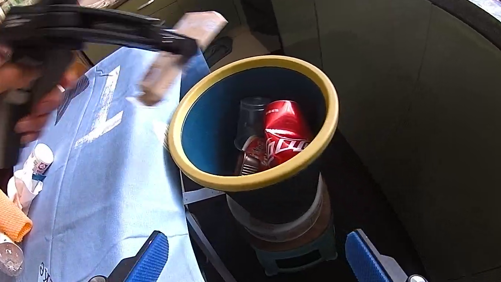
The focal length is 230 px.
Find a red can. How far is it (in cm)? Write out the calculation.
Position in the image: (285, 135)
Edge pixels: (264, 138), (305, 119)
Span in pixels = sqrt((305 - 264)^2 + (138 - 119)^2) = 45 px
True span ≈ 6.5 cm
Depth = focal length * true span / span in pixels = 230 * 6.5 / 45 = 33.2 cm
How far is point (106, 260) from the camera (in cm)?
18.2
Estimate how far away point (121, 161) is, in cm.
24.1
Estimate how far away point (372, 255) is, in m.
0.08
